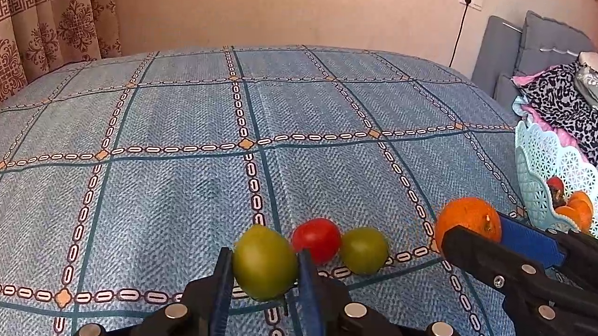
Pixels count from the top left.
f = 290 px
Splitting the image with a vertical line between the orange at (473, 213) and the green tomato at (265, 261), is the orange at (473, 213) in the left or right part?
right

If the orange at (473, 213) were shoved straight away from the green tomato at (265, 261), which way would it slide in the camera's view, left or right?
right

